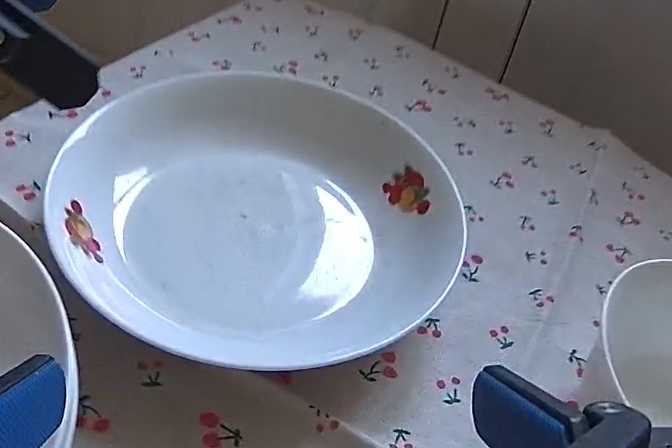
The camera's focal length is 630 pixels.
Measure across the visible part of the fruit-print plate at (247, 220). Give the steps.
Actual size ≈ 17.6 cm
Edges: (45, 190), (463, 252)
Apparent size = √((463 - 45)² + (252 - 190)²) = 423 px
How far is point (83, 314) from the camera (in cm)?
24.8
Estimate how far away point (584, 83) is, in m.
0.607
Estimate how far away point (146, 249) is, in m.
0.276
